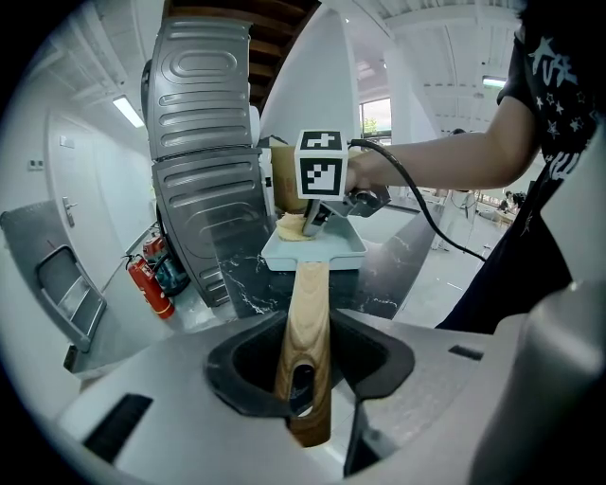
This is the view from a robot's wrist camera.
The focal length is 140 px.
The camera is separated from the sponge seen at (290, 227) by 30.9 cm.
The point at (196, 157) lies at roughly 48.0 cm from the camera.
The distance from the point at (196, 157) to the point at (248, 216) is 38.4 cm.
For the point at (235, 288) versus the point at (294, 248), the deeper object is the point at (294, 248).
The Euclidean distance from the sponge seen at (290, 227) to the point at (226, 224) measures 52.6 cm.
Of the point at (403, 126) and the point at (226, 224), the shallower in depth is the point at (226, 224).
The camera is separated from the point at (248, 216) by 74.2 cm.
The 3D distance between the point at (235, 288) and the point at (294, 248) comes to 13.5 cm.
